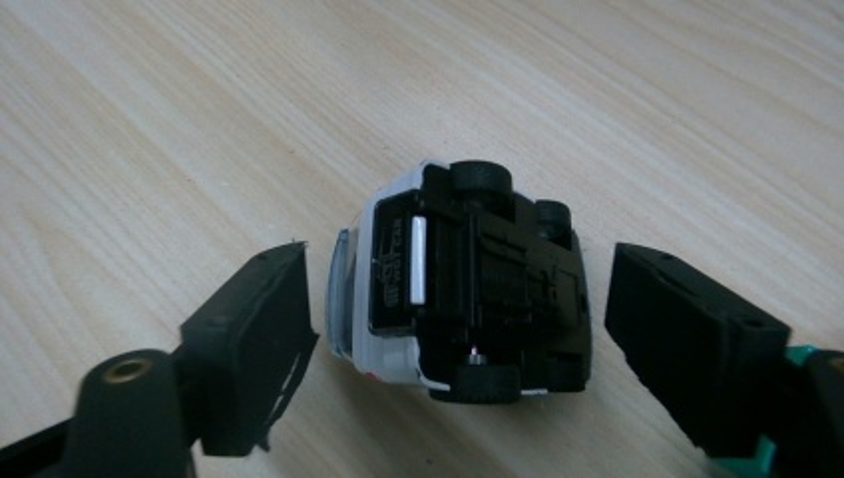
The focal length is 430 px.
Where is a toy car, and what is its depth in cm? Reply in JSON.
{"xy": [458, 305], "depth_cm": 7.6}
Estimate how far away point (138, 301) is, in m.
0.12
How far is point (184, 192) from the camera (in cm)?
13.0
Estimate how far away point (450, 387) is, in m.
0.08
